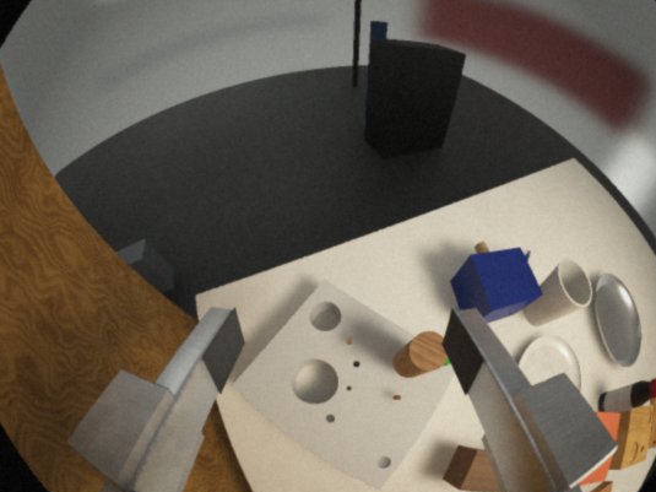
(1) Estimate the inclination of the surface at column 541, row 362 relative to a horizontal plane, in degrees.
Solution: 0
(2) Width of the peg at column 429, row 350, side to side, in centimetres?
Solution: 3.5
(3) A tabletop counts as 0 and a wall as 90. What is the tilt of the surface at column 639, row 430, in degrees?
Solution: 0
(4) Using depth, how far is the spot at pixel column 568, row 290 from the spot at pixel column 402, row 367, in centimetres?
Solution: 28.3
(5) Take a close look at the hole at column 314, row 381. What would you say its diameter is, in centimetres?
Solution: 4.9
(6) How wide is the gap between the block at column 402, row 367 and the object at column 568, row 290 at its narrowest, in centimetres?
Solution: 14.8
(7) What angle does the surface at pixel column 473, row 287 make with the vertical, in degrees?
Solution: 0
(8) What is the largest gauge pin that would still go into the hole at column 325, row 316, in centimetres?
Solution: 3.6
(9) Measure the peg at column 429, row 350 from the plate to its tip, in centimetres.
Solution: 6.6
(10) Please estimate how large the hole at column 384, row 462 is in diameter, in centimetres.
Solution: 1.4
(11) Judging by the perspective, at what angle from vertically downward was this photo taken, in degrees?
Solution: 35
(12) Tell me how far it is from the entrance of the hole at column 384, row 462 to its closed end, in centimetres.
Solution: 0.6
